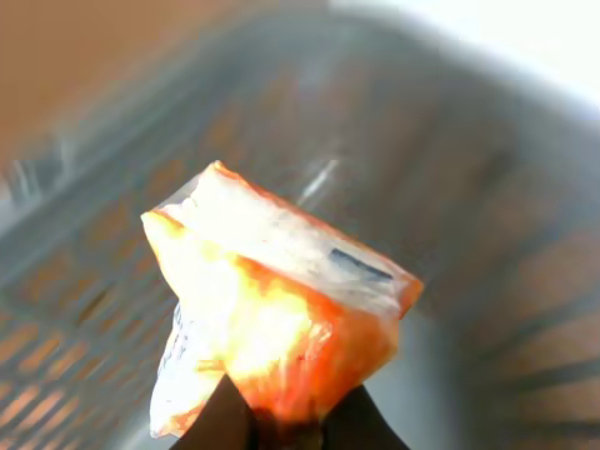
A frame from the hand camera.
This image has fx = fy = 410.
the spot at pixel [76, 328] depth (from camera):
229 millimetres
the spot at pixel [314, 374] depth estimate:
65 millimetres
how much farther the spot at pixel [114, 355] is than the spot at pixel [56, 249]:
75 millimetres
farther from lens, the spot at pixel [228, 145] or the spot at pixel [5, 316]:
the spot at pixel [228, 145]
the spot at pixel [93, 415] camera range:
290 millimetres
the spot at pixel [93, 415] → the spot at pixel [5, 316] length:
138 millimetres
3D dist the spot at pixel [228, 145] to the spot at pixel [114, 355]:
162 millimetres
